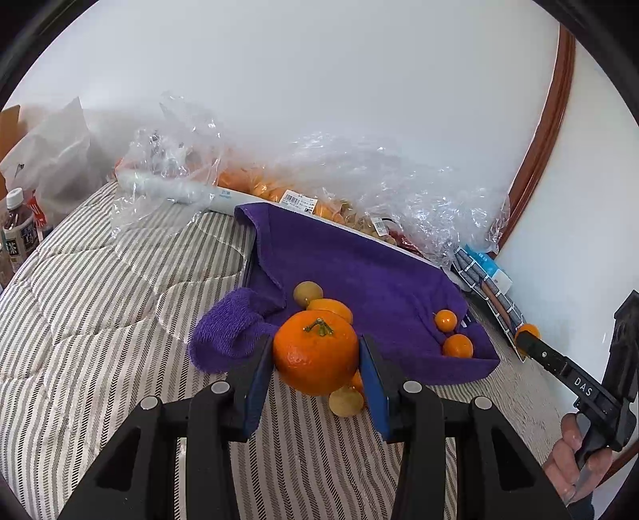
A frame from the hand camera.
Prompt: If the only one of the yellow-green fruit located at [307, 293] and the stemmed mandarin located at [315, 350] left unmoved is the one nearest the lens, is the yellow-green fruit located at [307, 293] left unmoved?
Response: no

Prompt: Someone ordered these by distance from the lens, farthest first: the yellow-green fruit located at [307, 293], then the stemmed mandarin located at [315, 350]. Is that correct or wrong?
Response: correct

